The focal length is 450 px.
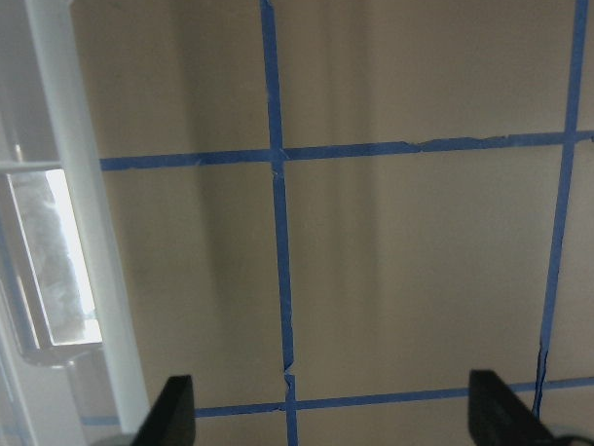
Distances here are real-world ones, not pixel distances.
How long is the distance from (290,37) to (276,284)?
20.0cm

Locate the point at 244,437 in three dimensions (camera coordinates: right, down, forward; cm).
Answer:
(-5.0, 20.8, 43.6)

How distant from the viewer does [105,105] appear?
34.1 centimetres

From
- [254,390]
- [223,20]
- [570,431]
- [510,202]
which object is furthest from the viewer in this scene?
[570,431]

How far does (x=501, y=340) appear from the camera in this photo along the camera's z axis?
16.61 inches

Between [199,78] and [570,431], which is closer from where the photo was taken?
[199,78]

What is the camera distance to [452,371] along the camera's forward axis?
42.8cm

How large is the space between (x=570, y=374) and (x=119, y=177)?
452 mm

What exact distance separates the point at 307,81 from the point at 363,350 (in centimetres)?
24.2

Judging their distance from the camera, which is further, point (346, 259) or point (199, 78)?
point (346, 259)

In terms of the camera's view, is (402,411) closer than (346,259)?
No

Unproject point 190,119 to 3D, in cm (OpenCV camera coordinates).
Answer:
(-8.2, -8.0, 34.7)

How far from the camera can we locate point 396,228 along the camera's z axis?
15.09 inches

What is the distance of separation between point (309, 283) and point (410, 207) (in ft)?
0.354

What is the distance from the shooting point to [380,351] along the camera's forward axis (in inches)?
16.42

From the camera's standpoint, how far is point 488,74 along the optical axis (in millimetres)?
352

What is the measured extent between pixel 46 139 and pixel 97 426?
0.266 meters

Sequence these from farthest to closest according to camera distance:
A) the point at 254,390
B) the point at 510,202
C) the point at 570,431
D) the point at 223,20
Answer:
the point at 570,431 → the point at 254,390 → the point at 510,202 → the point at 223,20

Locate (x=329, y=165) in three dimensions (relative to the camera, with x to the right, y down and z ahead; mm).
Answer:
(26, -47, 364)

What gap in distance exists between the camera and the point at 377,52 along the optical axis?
34.2 centimetres

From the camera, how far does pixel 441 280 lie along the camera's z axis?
40.0cm

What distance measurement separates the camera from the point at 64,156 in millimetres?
349

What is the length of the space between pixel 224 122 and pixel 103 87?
0.092m
